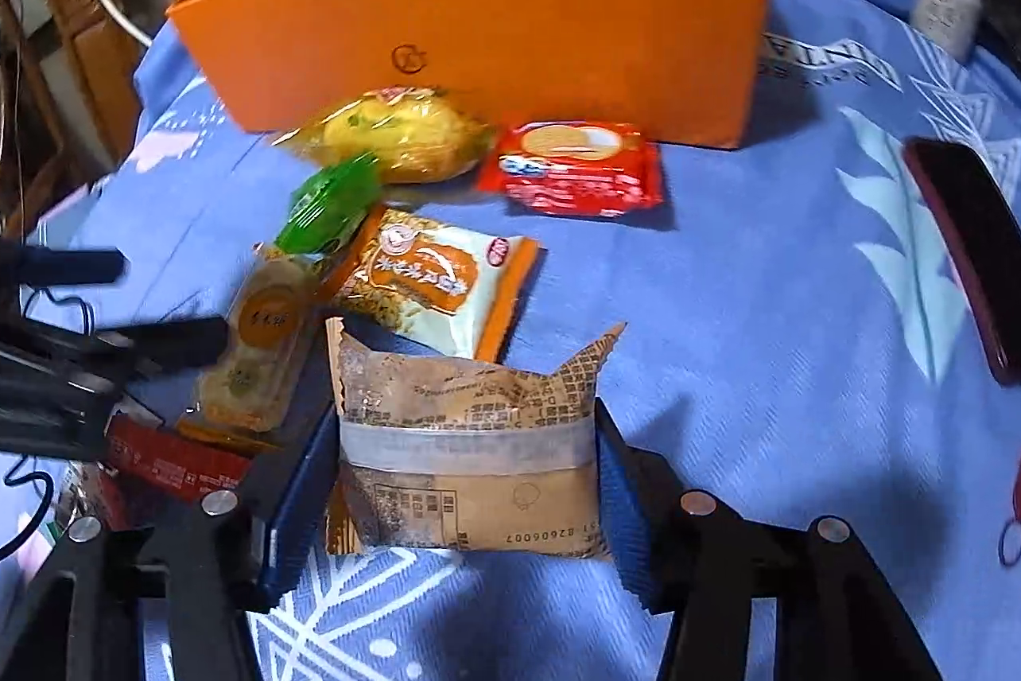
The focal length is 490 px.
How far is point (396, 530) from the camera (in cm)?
9.8
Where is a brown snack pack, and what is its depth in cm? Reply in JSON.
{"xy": [456, 453], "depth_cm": 9.8}
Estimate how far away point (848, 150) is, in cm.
19.8
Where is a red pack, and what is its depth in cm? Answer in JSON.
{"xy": [602, 169], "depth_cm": 20.0}
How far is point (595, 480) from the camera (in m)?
0.10
